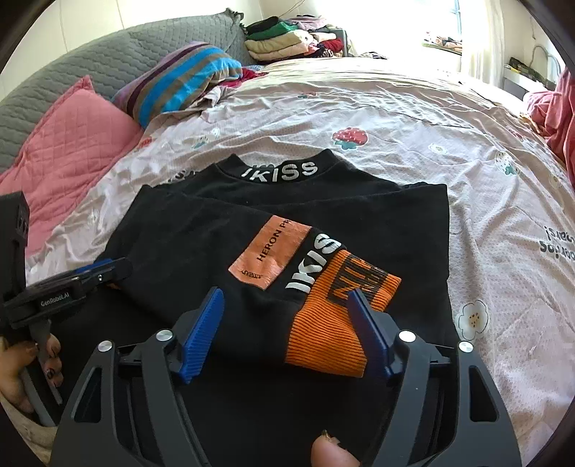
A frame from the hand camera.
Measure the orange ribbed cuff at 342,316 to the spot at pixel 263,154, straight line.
26.5 centimeters.
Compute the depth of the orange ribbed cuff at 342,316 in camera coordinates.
13.4 centimeters.
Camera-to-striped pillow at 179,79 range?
58.4 centimeters.
